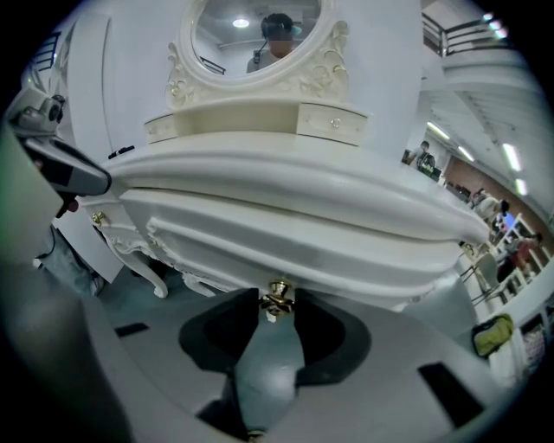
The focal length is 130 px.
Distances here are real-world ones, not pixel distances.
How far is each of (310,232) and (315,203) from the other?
0.67 inches

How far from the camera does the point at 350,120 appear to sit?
0.779 feet

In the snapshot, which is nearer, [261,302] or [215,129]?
[261,302]

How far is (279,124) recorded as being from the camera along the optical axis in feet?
1.105

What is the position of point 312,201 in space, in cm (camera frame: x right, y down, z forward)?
(1.9, -1.2, 7.0)

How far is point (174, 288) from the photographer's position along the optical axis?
2.095ft

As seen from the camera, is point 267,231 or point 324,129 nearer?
point 267,231

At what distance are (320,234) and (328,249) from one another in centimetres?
1.0

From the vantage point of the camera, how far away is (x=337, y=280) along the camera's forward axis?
7.5cm

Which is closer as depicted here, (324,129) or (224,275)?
(224,275)

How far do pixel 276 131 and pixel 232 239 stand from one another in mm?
408

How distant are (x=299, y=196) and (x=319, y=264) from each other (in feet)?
0.139

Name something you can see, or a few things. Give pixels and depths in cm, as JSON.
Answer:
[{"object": "small brass drawer knob", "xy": [278, 299], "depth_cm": 9.7}]

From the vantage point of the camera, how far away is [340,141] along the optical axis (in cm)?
27.3

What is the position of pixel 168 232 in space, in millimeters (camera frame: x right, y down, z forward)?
(-106, 9, 102)

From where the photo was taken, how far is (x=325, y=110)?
9.23 inches

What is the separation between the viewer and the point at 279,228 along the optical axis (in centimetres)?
7.7

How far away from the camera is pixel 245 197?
0.083m
